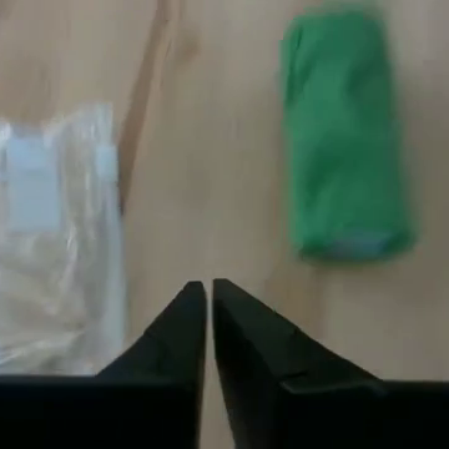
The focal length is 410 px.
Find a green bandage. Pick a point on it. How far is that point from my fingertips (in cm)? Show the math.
Where the fingertips would meet: at (203, 298), depth ≈ 11.0 cm
Green bandage: at (351, 211), depth ≈ 14.4 cm
Forward = object depth - fingertip depth = 14.4 - 11.0 = 3.4 cm
Right of the fingertips ≈ 5.6 cm
Down from the fingertips ≈ -2.5 cm
Distance = √(forward² + right² + down²) = √(3.4² + 5.6² + (-2.5)²) = 7.0 cm
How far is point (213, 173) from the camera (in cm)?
18.8
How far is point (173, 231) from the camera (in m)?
0.18
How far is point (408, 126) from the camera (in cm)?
19.2
